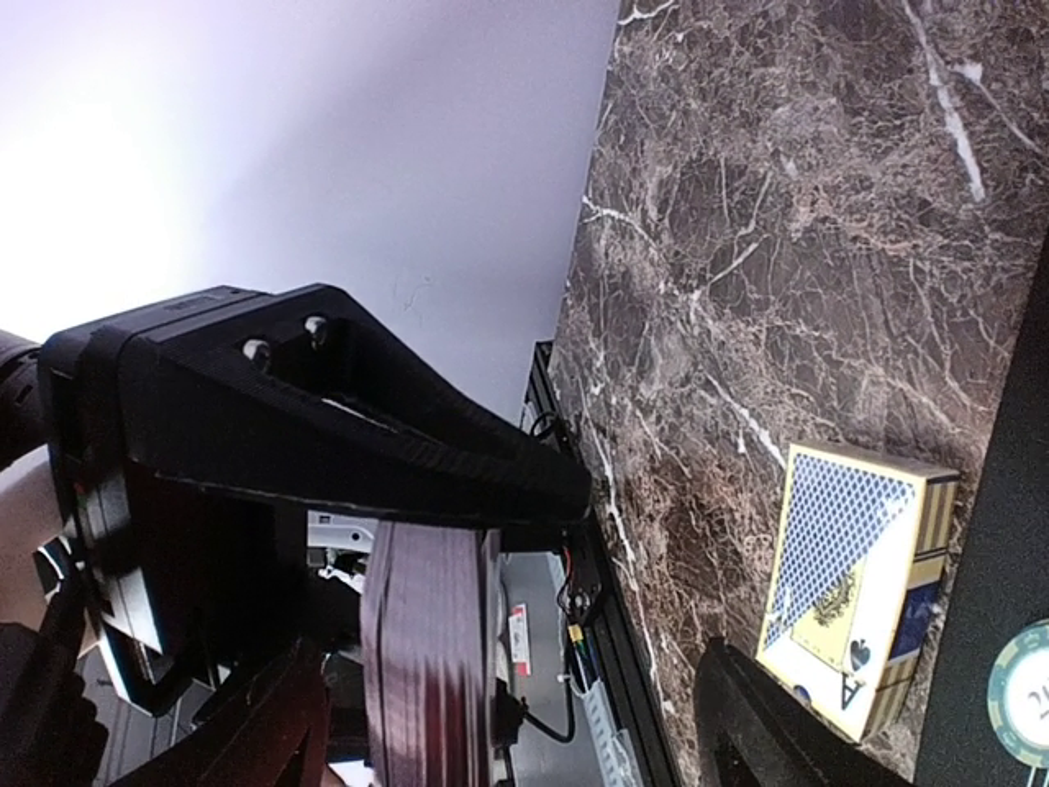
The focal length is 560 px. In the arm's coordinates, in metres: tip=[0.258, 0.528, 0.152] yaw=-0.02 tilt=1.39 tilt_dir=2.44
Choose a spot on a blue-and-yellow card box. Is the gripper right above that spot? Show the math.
Blue-and-yellow card box: at (864, 520)
Spot straight below the gripper: (958, 589)
Gap right in the picture: about -0.025 m
Gap up in the picture: about 0.023 m
Picture right, in the arm's axes = (cos(yaw), sin(yaw)) = (cos(-0.02), sin(-0.02)) = (1.000, -0.020)
Picture up, in the arm's axes = (-sin(yaw), cos(yaw)) = (0.020, 1.000)
Move = gap right * picture right + gap up * picture up = -0.025 * (1.000, -0.020) + 0.023 * (0.020, 1.000) = (-0.025, 0.024) m
New position = tip + move = (0.258, 0.528) + (-0.025, 0.024) = (0.233, 0.552) m
Distance to move = sqrt((-0.025)^2 + 0.024^2) = 0.035 m
Lined up (within 0.02 m)? 0.035 >= 0.02, so no
